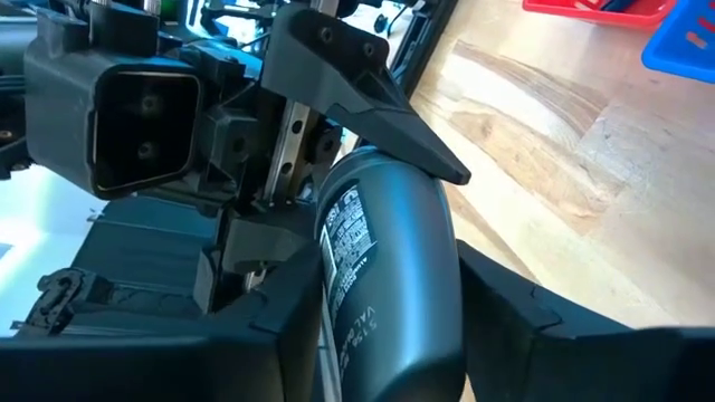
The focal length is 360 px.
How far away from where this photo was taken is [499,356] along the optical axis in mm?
71

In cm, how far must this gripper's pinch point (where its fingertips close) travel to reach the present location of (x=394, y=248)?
2.9

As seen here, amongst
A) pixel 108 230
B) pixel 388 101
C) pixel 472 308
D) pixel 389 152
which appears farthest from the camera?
pixel 108 230

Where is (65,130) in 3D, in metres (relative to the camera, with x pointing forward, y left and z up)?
(0.127, 0.103, 0.025)

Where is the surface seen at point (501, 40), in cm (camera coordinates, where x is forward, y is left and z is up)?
(36.8, -14.8, 16.3)

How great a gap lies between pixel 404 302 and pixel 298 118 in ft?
0.365

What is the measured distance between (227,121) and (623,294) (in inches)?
9.31

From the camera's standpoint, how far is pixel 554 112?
287mm

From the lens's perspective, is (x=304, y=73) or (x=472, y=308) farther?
(x=304, y=73)

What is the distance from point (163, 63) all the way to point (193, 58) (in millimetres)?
15

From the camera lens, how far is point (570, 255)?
247 millimetres

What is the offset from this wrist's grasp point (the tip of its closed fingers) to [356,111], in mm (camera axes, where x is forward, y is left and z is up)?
(16, 10, 50)

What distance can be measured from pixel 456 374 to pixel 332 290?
3.3 cm

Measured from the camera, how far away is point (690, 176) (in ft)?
0.641

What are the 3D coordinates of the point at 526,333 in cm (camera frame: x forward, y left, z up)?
(6.1, -2.9, -2.3)

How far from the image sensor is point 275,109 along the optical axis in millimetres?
159

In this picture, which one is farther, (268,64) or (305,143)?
(305,143)

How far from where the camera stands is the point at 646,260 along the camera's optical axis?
0.672 ft

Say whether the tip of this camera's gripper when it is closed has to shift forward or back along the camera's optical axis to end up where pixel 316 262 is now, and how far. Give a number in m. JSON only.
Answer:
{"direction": "back", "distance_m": 0.021}

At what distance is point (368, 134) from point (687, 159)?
195 millimetres

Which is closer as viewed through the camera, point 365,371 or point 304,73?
point 365,371

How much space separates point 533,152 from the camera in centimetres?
29.7

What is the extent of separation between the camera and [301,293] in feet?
0.238

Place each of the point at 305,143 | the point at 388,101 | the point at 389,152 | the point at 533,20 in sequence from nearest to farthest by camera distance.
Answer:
the point at 389,152, the point at 388,101, the point at 305,143, the point at 533,20

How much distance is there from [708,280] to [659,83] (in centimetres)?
12.1

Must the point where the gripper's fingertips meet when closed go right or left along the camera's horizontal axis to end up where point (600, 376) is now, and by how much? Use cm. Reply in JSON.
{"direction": "right", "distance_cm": 2.1}

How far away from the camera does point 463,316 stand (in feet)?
0.259
